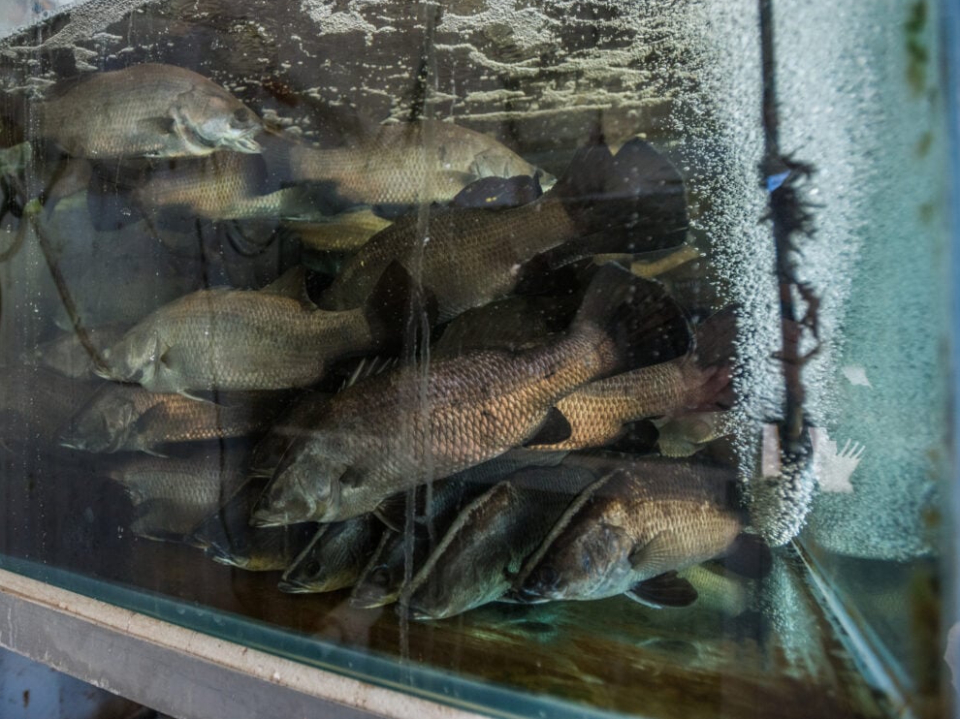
The depth of the fish at [463, 405] is 747 mm.
The silver fish at [527, 230] appears at a camera distance of 791 mm.
Along its longest axis, the fish at [463, 405] measures 506 mm.
